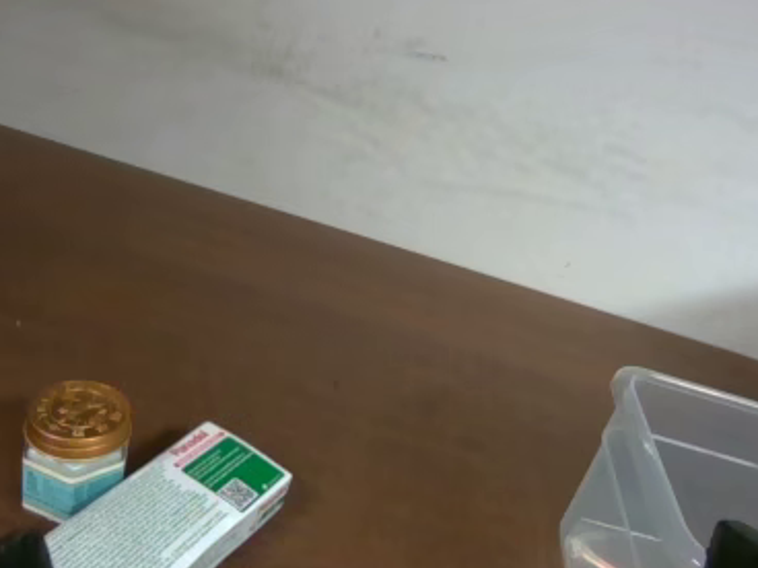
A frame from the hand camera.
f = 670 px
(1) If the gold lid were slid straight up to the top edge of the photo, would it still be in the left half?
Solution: yes
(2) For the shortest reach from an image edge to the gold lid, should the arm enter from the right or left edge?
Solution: left
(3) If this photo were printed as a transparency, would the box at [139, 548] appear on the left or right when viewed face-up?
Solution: left
